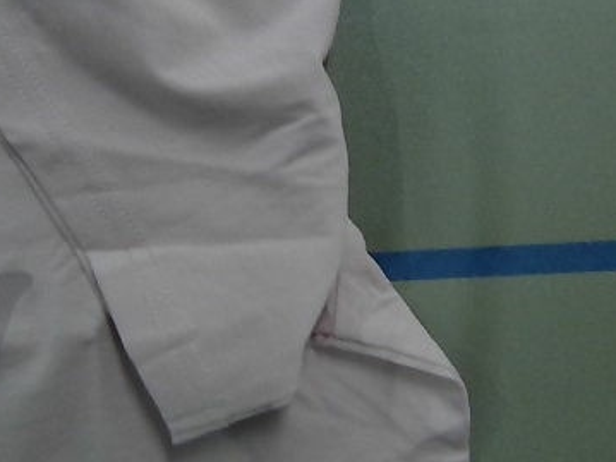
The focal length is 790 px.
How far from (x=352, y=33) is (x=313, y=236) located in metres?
0.068

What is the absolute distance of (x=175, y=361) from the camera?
0.814 ft

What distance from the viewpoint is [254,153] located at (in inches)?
9.92

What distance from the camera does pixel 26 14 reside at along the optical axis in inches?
9.97

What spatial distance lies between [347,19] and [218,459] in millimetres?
149

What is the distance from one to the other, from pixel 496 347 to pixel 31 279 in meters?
0.151

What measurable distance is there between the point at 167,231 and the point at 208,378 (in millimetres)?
48

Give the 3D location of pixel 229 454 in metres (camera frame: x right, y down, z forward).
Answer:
(-0.025, 0.072, 0.261)

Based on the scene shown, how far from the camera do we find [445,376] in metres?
0.250

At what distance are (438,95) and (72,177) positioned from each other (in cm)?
12.1

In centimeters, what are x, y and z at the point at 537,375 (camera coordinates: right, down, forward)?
(7.4, 4.6, 25.9)

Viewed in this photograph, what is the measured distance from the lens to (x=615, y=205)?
0.256 metres

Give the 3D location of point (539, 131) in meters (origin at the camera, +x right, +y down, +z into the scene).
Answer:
(0.075, -0.032, 0.255)

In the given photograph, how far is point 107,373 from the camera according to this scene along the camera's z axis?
0.259 m

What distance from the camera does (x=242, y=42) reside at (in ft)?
0.825

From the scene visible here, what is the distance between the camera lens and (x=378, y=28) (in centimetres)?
25.5

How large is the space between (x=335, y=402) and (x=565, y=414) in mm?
74

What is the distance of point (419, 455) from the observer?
0.852 ft
